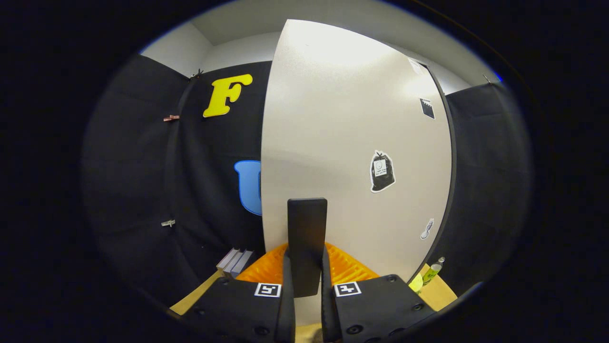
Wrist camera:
Question: For this image, determine the depth of the spot at pixel (x=228, y=105).
Answer: approx. 64.5 centimetres

Question: The spot at pixel (x=207, y=261) is how far from the camera?
Answer: approx. 67.0 centimetres

Question: what depth is the spot at pixel (x=201, y=255) at
Answer: approx. 66.5 centimetres

Question: What's the depth of the spot at pixel (x=229, y=196) in this frame?
Answer: approx. 69.7 centimetres

Question: I need the actual distance from the spot at pixel (x=201, y=255) to the spot at pixel (x=229, y=196), not the on-screen one.
Answer: approx. 50.0 centimetres

Question: How far is the spot at pixel (x=210, y=254) from where the picture was taken?
Answer: approx. 68.0 centimetres

